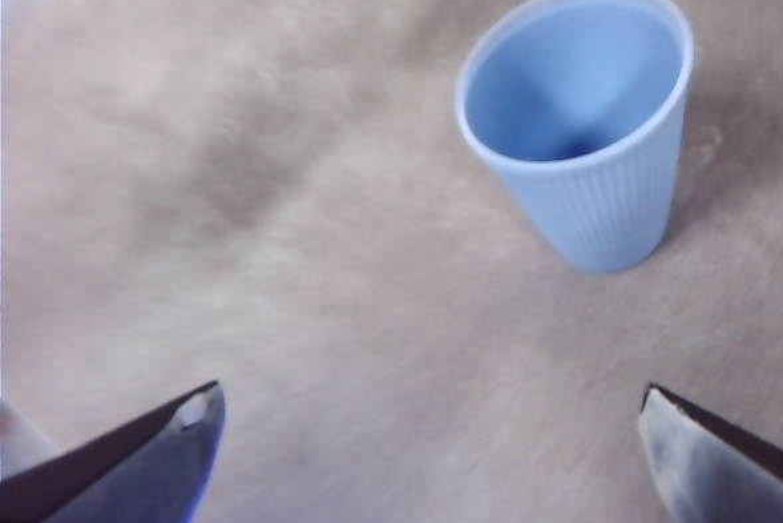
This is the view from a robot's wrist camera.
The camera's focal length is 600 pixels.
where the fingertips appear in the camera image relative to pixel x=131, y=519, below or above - Above.
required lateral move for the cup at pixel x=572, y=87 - Right.
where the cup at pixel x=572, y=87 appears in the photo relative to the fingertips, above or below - Above.
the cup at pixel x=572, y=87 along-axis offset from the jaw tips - 6.1 in.
